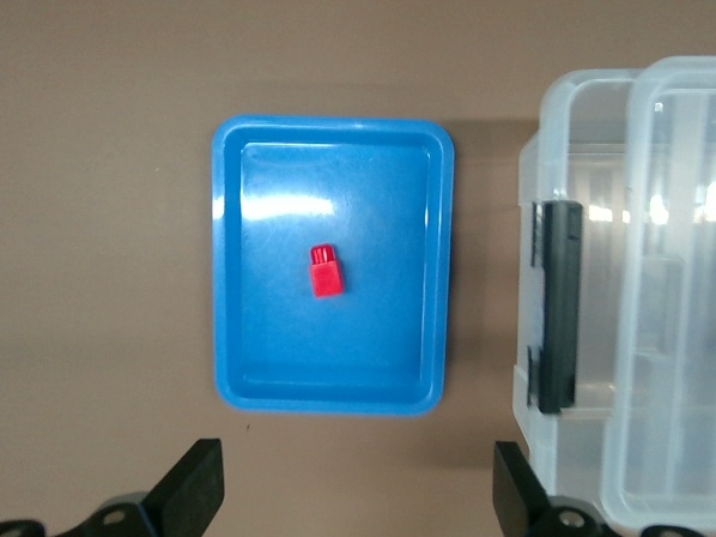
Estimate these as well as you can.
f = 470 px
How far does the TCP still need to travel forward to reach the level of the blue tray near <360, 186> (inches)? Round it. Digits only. 15
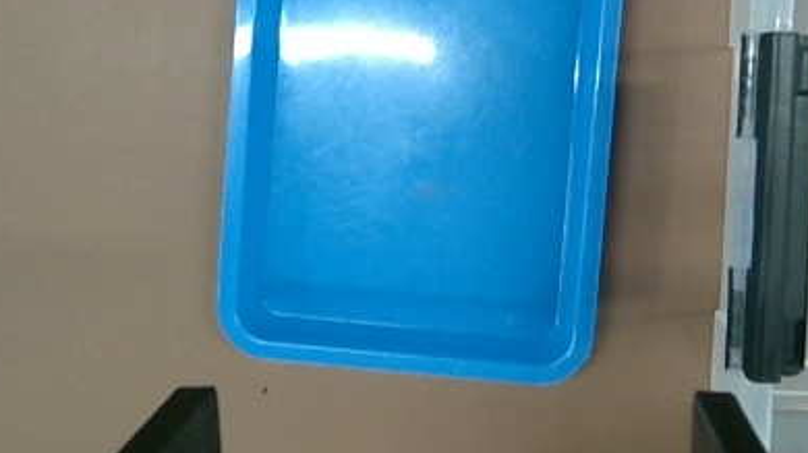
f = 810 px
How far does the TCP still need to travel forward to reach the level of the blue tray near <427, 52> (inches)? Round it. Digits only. 17
